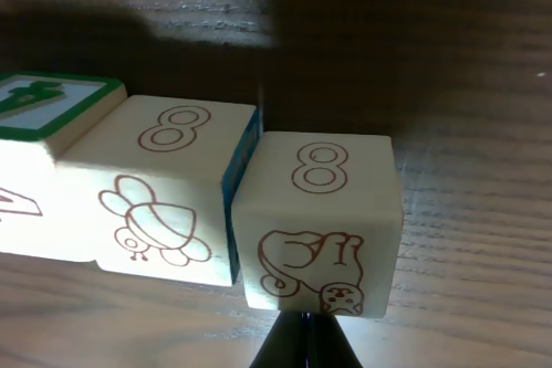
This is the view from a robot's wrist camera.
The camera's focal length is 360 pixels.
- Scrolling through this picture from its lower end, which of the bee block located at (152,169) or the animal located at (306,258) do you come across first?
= the animal
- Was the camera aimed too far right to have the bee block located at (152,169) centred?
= yes
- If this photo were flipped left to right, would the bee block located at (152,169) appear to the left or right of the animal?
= right
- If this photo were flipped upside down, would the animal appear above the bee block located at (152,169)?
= yes
